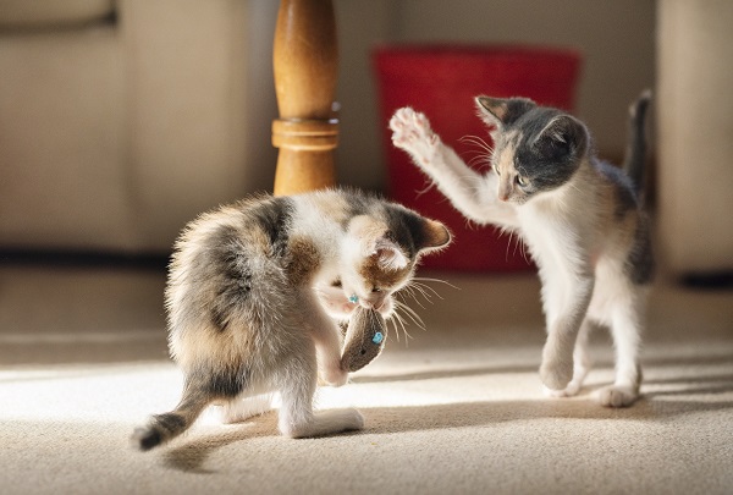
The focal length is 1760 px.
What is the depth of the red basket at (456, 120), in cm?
178.3
